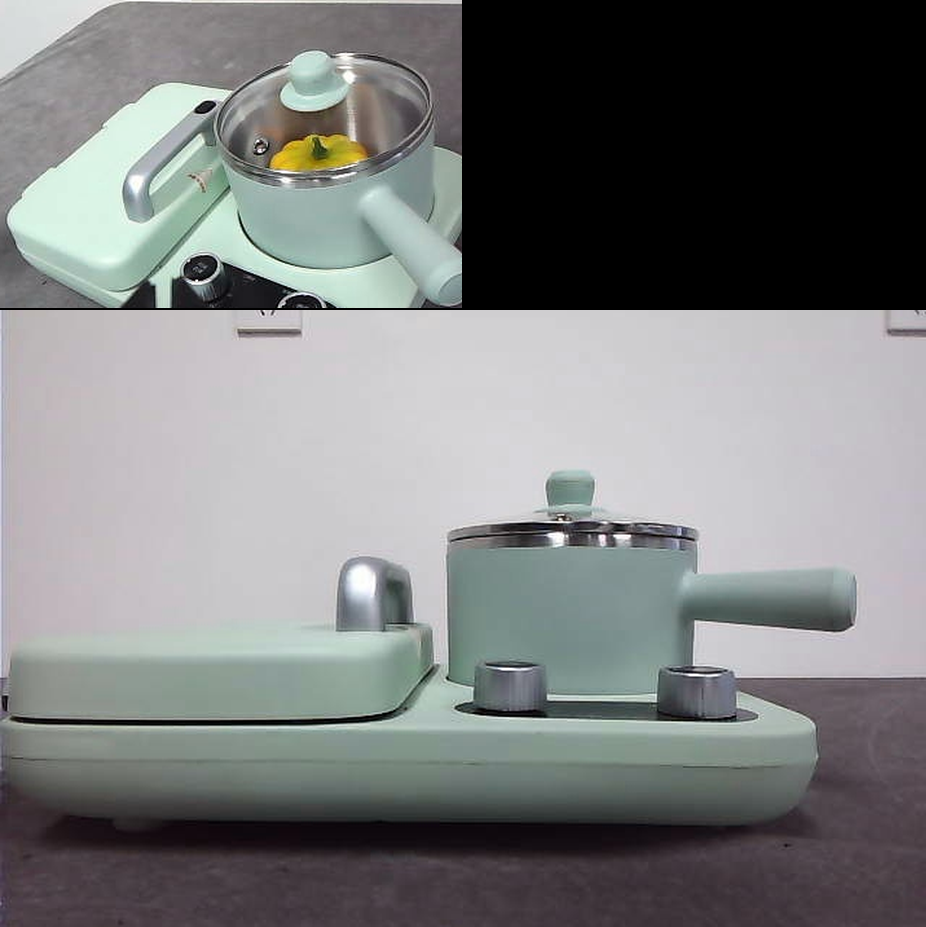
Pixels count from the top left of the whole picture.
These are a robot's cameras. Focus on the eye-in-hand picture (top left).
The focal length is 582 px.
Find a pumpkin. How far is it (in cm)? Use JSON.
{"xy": [317, 153], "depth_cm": 44.1}
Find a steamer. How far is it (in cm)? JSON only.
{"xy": [325, 202], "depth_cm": 38.9}
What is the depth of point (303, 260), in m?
0.432
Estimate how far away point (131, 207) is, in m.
0.477
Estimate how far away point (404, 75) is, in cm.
43.2
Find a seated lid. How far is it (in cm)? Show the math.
Location: (321, 99)
Edge pixels: (217, 119), (433, 119)
Span in pixels = 433 - 217 = 216 px
Real span ≈ 15.1 cm
Depth = focal length × real span / span in pixels = 582 × 15.1 / 216 = 40.7 cm
